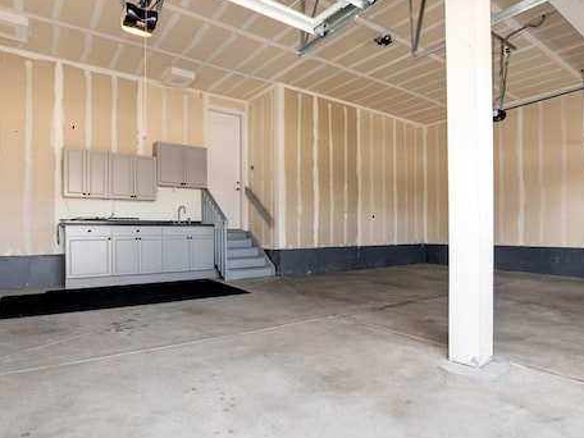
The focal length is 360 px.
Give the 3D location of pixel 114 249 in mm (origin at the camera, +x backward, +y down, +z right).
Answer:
(-5786, 496, -2818)

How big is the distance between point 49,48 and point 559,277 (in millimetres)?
9646

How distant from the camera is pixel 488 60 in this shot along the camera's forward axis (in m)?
2.54

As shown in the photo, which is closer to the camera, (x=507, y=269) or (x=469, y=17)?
(x=469, y=17)

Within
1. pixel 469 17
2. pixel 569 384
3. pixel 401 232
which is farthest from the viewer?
pixel 401 232

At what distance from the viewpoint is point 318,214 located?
24.9ft

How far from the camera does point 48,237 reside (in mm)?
5860

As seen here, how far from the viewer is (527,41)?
207 inches

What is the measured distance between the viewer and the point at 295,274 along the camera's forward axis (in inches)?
277

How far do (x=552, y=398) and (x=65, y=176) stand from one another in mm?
6668

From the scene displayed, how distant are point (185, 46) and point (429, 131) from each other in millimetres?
6570

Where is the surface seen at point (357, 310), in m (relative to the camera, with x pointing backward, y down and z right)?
(-3.99, 1.05, 0.76)

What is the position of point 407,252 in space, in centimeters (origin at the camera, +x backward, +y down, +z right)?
(-912, 90, 302)

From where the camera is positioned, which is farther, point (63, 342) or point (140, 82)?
point (140, 82)

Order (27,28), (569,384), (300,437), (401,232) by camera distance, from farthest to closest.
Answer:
1. (401,232)
2. (27,28)
3. (569,384)
4. (300,437)

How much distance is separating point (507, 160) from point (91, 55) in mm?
8281

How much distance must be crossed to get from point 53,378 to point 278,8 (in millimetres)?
3108

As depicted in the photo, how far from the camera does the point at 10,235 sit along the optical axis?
5.61 m

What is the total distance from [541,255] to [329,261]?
4353 mm

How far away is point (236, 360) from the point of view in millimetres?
2509

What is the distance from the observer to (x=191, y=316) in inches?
148

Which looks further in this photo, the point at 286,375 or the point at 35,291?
the point at 35,291

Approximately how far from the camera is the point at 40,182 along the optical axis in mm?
5894
